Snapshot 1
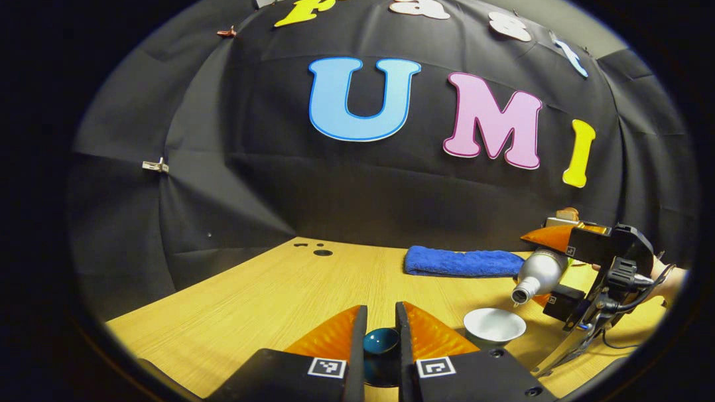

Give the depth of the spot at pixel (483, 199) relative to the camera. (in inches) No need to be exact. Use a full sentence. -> The distance between the lens and the spot at pixel (483, 199) is 23 in.
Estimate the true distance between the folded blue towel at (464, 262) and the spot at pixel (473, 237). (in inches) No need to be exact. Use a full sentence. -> A straight line from the folded blue towel at (464, 262) to the spot at pixel (473, 237) would be 7 in long.
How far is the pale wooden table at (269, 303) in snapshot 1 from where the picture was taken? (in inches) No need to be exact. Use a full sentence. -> The camera sees the pale wooden table at (269, 303) in snapshot 1 at a depth of 10 in.
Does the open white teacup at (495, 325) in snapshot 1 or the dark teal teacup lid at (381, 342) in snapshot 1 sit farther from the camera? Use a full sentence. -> Comparing the dark teal teacup lid at (381, 342) in snapshot 1 and the open white teacup at (495, 325) in snapshot 1, the more distant object is the open white teacup.
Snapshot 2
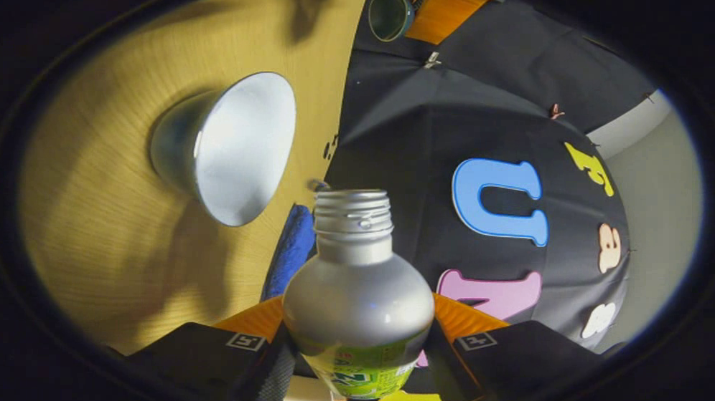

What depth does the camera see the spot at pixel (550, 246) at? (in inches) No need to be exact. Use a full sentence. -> The spot at pixel (550, 246) lies at roughly 19 in from the camera.
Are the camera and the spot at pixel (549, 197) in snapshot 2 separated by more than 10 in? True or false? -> true
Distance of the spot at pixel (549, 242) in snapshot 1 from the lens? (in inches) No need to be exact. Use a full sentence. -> The depth at the spot at pixel (549, 242) in snapshot 1 is 7 in.
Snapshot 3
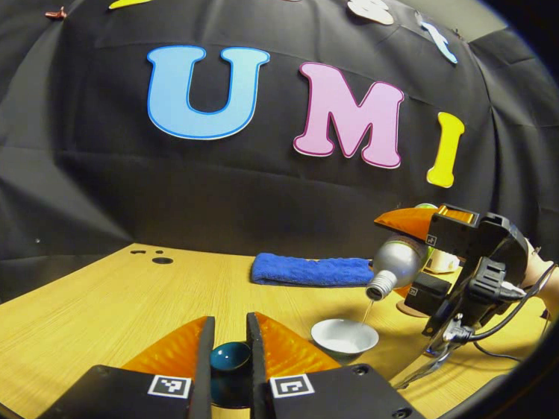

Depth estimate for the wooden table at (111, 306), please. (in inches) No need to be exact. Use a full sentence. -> From the look of it, the wooden table at (111, 306) is 10 in from the camera.
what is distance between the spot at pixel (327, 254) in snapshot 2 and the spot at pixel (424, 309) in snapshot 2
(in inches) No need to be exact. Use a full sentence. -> As the crow flies, the spot at pixel (327, 254) in snapshot 2 to the spot at pixel (424, 309) in snapshot 2 is 2 in.
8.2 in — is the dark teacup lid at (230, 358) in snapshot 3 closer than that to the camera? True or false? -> true
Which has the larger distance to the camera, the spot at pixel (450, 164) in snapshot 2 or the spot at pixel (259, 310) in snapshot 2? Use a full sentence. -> Between the spot at pixel (450, 164) in snapshot 2 and the spot at pixel (259, 310) in snapshot 2, the greater distance from the camera belongs to the spot at pixel (450, 164) in snapshot 2.
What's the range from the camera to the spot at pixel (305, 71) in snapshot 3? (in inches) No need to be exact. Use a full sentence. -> Measured from the camera, the spot at pixel (305, 71) in snapshot 3 is 23 in away.
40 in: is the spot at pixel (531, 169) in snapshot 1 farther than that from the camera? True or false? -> false
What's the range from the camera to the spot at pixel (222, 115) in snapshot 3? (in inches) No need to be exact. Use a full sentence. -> In camera coordinates, the spot at pixel (222, 115) in snapshot 3 has a depth of 22 in.
